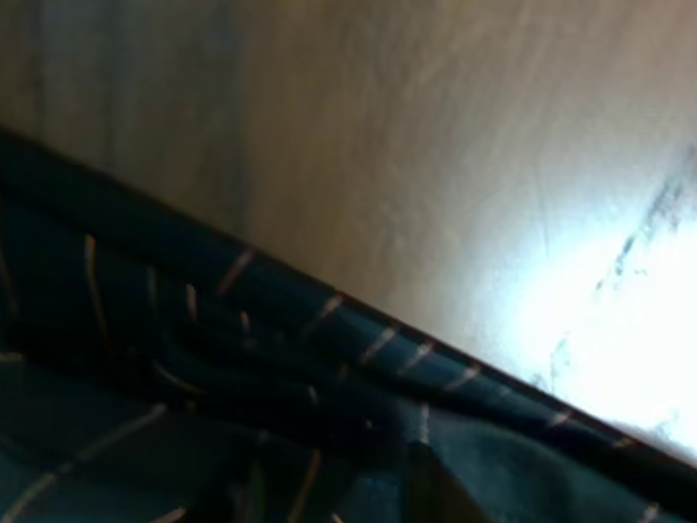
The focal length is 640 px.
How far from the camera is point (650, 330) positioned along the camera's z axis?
0.336ft

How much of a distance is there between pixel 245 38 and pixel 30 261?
4.8 cm

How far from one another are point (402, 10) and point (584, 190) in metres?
0.04

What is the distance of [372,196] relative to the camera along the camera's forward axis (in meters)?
0.10

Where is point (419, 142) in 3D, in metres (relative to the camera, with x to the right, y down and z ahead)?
(0.010, -0.017, 0.093)

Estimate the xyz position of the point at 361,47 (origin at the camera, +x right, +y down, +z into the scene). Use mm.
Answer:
(2, -30, 88)

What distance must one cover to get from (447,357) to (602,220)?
3.2 cm

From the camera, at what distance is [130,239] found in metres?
0.10

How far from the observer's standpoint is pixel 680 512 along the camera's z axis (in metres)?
0.11

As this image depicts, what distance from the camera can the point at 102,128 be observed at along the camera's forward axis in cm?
9.2

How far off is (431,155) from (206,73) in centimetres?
3.4

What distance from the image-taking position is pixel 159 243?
9.6 centimetres

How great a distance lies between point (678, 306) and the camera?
0.10 metres

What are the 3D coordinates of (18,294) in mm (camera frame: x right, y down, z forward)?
(-52, 5, 99)

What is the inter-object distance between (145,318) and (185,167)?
0.081ft

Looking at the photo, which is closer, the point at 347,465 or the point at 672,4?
the point at 672,4

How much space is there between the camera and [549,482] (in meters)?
0.11

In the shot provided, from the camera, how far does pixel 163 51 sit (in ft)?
0.29
